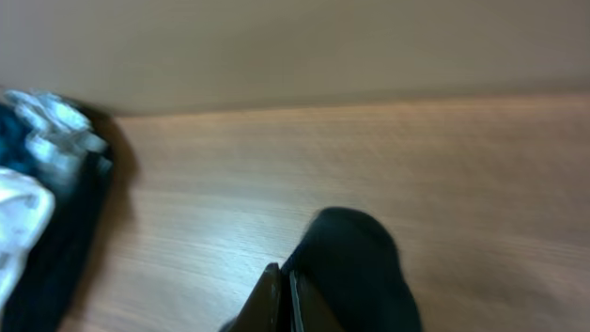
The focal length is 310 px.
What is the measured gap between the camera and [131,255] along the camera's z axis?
0.995ft

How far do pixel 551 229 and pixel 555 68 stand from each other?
3.81 inches

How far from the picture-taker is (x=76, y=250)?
317 mm

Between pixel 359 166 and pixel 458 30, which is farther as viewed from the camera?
pixel 359 166

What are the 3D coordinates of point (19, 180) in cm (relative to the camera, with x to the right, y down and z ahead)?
(-25.3, 1.3, 27.3)

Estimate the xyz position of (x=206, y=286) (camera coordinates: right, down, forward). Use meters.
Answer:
(-0.075, 0.101, 0.254)

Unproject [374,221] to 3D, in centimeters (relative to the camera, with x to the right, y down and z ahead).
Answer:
(5.8, 4.0, 22.3)

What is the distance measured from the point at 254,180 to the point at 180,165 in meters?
0.100

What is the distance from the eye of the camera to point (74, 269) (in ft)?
1.029

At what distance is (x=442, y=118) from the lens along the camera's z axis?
0.757ft

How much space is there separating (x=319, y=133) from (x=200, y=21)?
128 millimetres

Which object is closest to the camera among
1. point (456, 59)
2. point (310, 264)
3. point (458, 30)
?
point (458, 30)

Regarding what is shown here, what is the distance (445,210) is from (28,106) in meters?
0.472

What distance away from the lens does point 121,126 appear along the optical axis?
405 mm

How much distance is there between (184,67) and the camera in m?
0.266

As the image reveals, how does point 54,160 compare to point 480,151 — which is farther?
point 54,160

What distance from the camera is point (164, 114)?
1.222 ft

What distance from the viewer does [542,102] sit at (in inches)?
8.14

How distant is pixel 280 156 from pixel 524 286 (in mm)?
194

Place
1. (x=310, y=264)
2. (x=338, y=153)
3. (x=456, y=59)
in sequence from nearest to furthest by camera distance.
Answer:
(x=456, y=59) < (x=338, y=153) < (x=310, y=264)

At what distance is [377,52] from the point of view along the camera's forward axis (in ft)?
0.664

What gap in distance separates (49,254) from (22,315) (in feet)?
0.184

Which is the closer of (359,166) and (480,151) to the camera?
(480,151)
